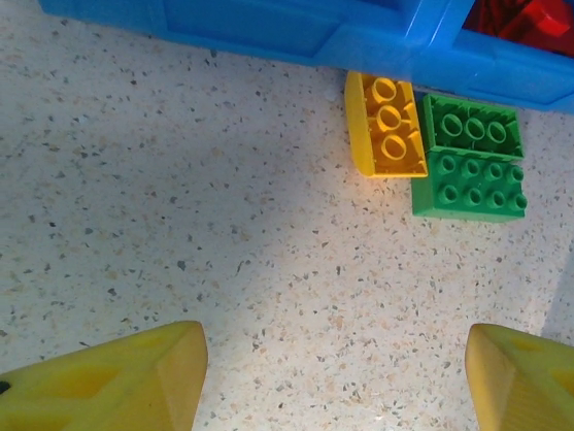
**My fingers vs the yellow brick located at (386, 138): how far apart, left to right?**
Right by 2.5cm.

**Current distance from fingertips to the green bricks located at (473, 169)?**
15.4cm.

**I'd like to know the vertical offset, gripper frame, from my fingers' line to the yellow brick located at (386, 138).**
Up by 0.7cm.

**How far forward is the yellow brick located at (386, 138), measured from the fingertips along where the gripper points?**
12.8cm.

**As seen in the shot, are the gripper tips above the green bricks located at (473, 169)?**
No.

